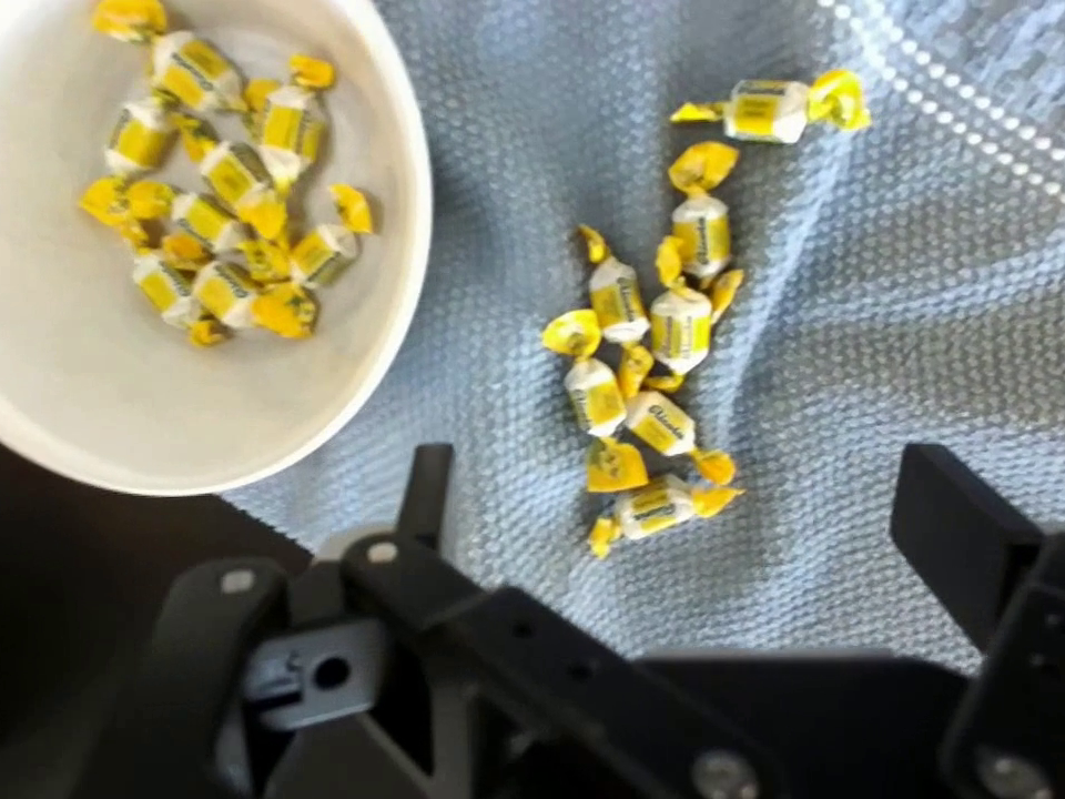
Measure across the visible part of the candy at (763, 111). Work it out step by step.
Actual size ≈ 5.4 cm
Opposite edges: (675, 121), (863, 101)
Size in pixels = sqrt((863 - 675)^2 + (121 - 101)^2) = 189 px
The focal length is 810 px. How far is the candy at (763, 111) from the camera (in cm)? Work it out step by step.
Depth = focal length * actual size / size in pixels = 810 * 5.4 / 189 = 23.1 cm
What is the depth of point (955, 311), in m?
0.254
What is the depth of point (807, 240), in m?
0.257
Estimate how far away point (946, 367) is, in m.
0.259
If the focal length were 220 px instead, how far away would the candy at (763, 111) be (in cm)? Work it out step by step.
Depth = focal length * actual size / size in pixels = 220 * 5.4 / 189 = 6.3 cm
